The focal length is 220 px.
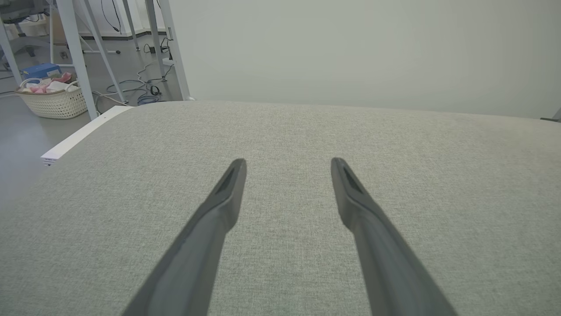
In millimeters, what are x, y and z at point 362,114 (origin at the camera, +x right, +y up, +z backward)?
(161, 72, -414)

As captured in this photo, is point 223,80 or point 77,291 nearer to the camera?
point 77,291

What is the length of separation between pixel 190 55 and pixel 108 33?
2.606 m

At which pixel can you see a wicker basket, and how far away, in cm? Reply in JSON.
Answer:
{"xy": [53, 99], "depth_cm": 99.6}

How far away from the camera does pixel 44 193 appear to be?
243 mm

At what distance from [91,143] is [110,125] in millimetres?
56

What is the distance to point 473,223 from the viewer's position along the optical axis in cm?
21.8

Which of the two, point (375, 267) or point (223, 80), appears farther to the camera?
point (223, 80)

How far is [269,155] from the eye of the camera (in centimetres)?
29.5

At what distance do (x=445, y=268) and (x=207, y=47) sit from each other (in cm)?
69.4

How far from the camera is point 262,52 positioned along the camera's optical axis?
1.979ft

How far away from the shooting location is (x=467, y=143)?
33.4cm

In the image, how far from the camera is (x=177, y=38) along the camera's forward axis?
61.4 cm

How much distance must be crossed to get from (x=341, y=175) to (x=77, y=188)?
314 mm

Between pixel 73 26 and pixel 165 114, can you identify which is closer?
pixel 165 114

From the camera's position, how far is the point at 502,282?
174 millimetres

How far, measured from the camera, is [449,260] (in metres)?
0.189

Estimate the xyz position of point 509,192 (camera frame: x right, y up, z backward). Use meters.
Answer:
(0.287, -0.051, -0.252)
